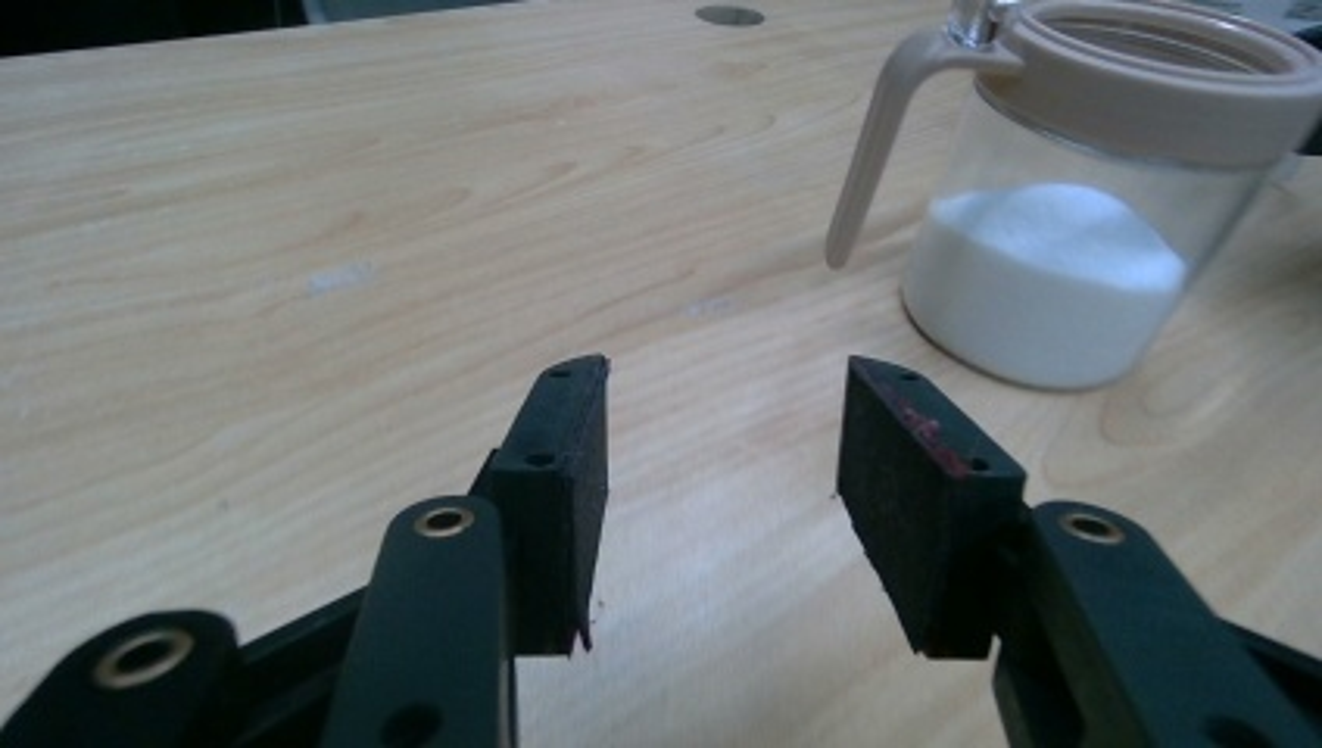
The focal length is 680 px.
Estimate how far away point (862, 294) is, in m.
0.241
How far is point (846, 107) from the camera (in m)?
0.368
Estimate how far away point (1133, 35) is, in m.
0.197
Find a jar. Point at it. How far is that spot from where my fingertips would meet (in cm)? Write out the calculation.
Where the fingertips would meet: pixel (719, 419), depth ≈ 11.4 cm
Jar: pixel (1092, 235), depth ≈ 17.7 cm
Ahead = object depth − fingertip depth = 17.7 − 11.4 = 6.3 cm
Right of the fingertips ≈ 10.4 cm
Down from the fingertips ≈ -4.4 cm
Distance = √(ahead² + right² + down²) = √(6.3² + 10.4² + (-4.4)²) = 12.9 cm
